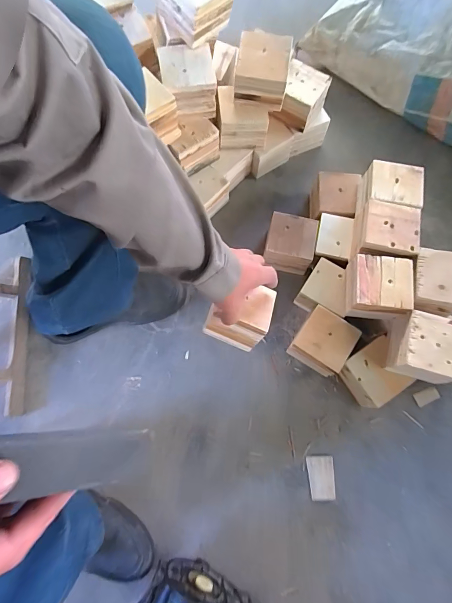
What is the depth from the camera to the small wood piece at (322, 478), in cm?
63.4
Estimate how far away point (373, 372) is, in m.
0.607
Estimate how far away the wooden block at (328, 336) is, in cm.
67.0
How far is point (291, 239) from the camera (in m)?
0.685
